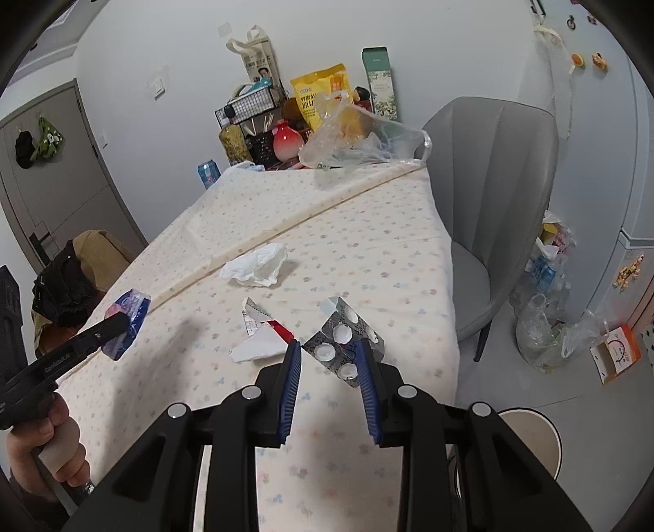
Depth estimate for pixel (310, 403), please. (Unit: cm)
Its depth is about 18.1 centimeters.
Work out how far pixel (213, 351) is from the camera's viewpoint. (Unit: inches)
Roughly 9.6 inches.
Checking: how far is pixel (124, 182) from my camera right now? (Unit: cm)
That's 124.8 centimeters.
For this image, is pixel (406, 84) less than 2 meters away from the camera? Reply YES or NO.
YES.
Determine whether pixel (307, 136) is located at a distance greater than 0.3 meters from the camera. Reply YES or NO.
YES.
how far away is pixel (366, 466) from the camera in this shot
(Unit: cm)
It's roughly 13.4 centimeters from the lens.
